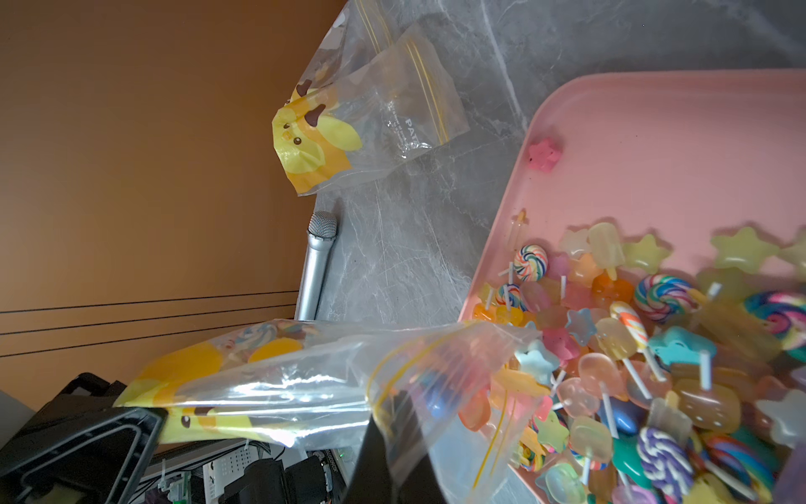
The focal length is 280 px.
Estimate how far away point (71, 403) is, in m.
0.158
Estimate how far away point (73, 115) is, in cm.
37.7
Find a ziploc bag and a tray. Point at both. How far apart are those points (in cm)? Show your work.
Ziploc bag: at (362, 124), depth ≈ 27.5 cm
Tray: at (681, 163), depth ≈ 16.0 cm
Gap in the image plane ≈ 20.6 cm
Depth gap = 27.5 - 16.0 = 11.5 cm
Total distance = sqrt(gap in the image plane^2 + depth gap^2) = sqrt(20.6^2 + 11.5^2) = 23.6 cm
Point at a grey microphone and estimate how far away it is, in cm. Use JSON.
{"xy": [323, 219], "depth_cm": 45.3}
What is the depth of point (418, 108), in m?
0.258
